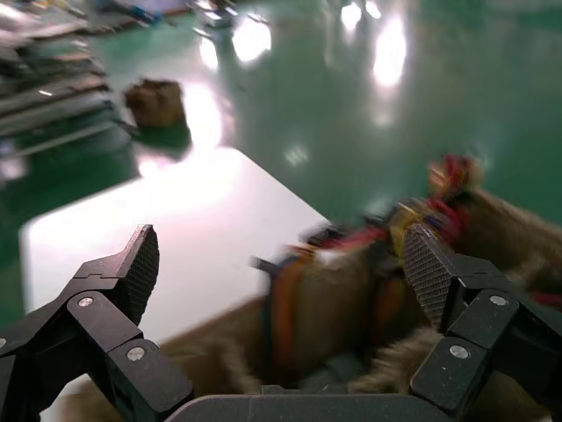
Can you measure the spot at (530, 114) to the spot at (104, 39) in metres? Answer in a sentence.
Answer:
Taking depth into account, the spot at (530, 114) and the spot at (104, 39) are 5.59 meters apart.
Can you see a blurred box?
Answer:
yes
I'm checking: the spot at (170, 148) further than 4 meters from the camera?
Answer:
no
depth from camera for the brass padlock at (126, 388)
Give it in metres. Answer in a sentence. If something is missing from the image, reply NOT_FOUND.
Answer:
NOT_FOUND
